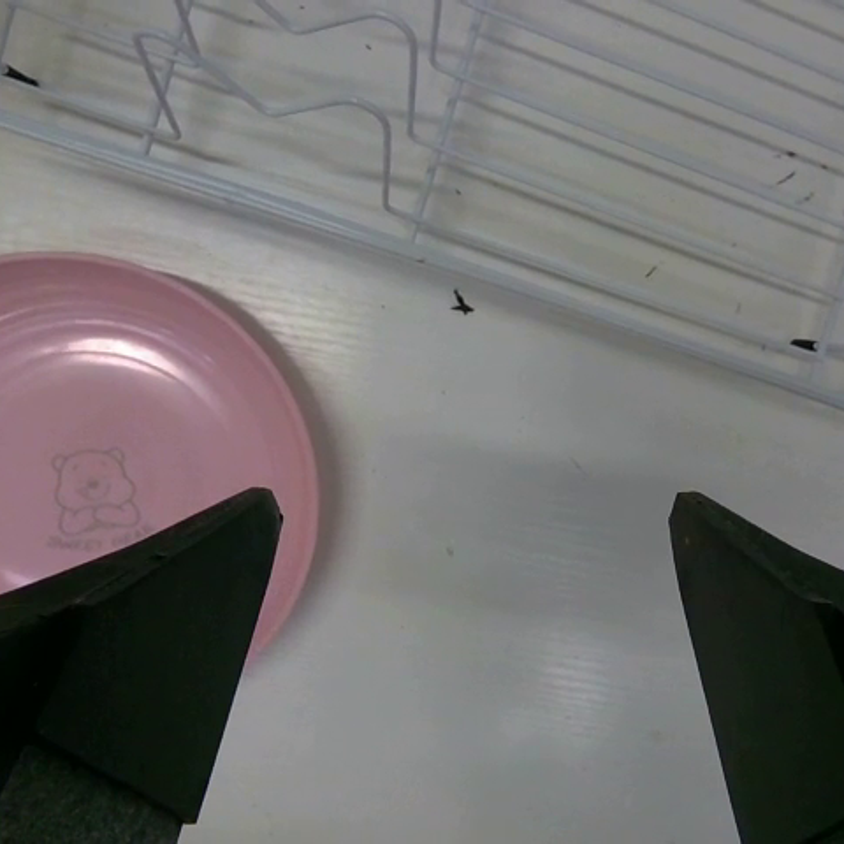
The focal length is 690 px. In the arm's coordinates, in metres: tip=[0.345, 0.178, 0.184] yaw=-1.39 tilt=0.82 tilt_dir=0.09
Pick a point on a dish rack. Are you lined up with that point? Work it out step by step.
Dish rack: pixel (623, 159)
Spot straight below the gripper: (452, 438)
Error right in the image ~ 0.079 m
Error up in the image ~ 0.129 m
Image right, in the arm's axes = (cos(yaw), sin(yaw)) = (cos(-1.39), sin(-1.39)) = (0.180, -0.984)
Image up, in the arm's axes = (-sin(yaw), cos(yaw)) = (0.984, 0.180)
Move = error right * image right + error up * image up = 0.079 * (0.180, -0.984) + 0.129 * (0.984, 0.180) = (0.141, -0.055) m
Target = tip + move = (0.345, 0.178) + (0.141, -0.055) = (0.486, 0.123) m
Distance to move = sqrt(0.141**2 + (-0.055)**2) = 0.151 m
Lined up (within 0.02 m)? 0.151 >= 0.02, so no
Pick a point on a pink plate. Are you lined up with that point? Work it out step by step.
Pink plate: pixel (80, 438)
Spot straight below the gripper: (452, 438)
Error right in the image ~ -0.160 m
Error up in the image ~ 0.002 m
Image right, in the arm's axes = (cos(yaw), sin(yaw)) = (cos(-1.39), sin(-1.39)) = (0.180, -0.984)
Image up, in the arm's axes = (-sin(yaw), cos(yaw)) = (0.984, 0.180)
Move = error right * image right + error up * image up = -0.160 * (0.180, -0.984) + 0.002 * (0.984, 0.180) = (-0.027, 0.158) m
Target = tip + move = (0.345, 0.178) + (-0.027, 0.158) = (0.318, 0.336) m
Distance to move = sqrt((-0.027)**2 + 0.158**2) = 0.160 m
Lined up (within 0.02 m)? 0.160 >= 0.02, so no
